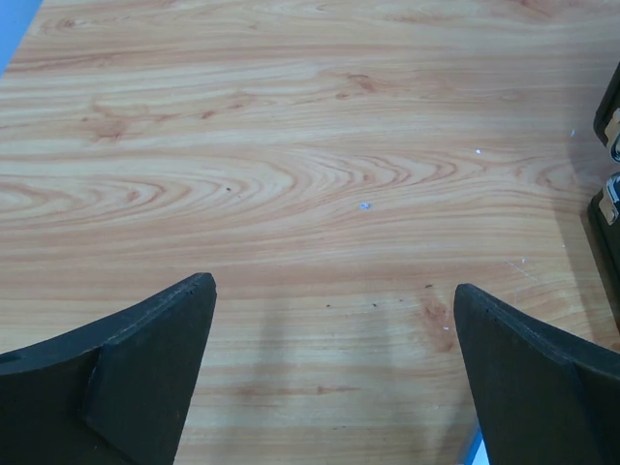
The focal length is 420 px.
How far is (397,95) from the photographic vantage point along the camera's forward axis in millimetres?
293

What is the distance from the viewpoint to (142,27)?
0.361 m

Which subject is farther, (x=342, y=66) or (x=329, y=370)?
(x=342, y=66)

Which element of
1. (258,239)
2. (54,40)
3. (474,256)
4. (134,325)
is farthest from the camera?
(54,40)

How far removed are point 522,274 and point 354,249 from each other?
0.304 feet

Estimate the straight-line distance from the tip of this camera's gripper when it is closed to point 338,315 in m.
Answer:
0.076

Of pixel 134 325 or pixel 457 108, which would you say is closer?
pixel 134 325

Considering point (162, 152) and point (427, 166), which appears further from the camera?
point (162, 152)

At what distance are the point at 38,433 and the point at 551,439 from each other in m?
0.091

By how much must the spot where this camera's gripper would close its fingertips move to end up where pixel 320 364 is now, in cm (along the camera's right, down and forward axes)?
(-0.3, 4.6, 6.0)

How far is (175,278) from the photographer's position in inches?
9.57

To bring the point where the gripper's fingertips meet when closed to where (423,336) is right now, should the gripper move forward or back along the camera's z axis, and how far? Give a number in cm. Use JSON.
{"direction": "forward", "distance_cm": 6.0}

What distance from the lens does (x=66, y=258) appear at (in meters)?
0.258

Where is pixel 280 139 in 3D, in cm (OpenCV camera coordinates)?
(-1.9, -6.3, 28.5)

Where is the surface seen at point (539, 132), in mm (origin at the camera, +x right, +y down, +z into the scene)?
(150, -66, 264)

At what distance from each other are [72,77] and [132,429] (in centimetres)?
33.0

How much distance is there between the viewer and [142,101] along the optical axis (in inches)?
12.51

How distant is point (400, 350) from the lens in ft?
0.680

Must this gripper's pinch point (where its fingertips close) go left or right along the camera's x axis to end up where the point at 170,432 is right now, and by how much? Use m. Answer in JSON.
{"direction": "left", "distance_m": 0.046}

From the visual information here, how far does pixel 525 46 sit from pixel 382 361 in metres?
0.259

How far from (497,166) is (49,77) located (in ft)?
1.126

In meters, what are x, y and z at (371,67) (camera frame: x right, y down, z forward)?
(0.046, -0.123, 0.310)

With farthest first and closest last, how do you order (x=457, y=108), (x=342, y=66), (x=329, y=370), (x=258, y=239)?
(x=342, y=66) > (x=457, y=108) > (x=258, y=239) > (x=329, y=370)

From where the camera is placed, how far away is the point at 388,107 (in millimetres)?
289

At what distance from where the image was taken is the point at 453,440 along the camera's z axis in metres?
0.185

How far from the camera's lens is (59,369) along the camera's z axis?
70mm

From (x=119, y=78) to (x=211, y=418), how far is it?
0.265m
